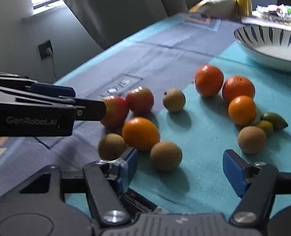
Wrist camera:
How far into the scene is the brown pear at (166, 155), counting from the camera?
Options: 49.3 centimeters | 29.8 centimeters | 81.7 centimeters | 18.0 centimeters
18.0 centimeters
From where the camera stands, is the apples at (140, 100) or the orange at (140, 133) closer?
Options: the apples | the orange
the orange
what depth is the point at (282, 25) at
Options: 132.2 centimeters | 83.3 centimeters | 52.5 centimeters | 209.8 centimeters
83.3 centimeters
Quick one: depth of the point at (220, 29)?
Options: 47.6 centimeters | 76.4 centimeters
47.6 centimeters
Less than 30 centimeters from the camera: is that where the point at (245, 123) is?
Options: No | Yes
Yes
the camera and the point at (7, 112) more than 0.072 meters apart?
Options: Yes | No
Yes
